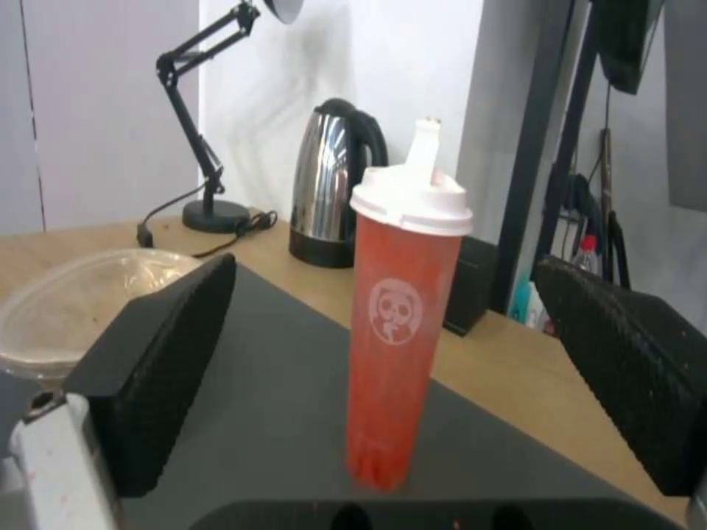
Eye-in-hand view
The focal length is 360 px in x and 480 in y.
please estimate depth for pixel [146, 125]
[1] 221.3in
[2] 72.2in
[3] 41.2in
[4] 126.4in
3

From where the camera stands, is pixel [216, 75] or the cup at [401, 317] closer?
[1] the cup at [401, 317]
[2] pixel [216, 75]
1

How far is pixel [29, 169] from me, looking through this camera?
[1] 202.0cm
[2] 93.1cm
2

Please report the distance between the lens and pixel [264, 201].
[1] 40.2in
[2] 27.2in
1

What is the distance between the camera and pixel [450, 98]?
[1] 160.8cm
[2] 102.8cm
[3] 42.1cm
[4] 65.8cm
4

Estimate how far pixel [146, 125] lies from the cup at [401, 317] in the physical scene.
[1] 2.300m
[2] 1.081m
2

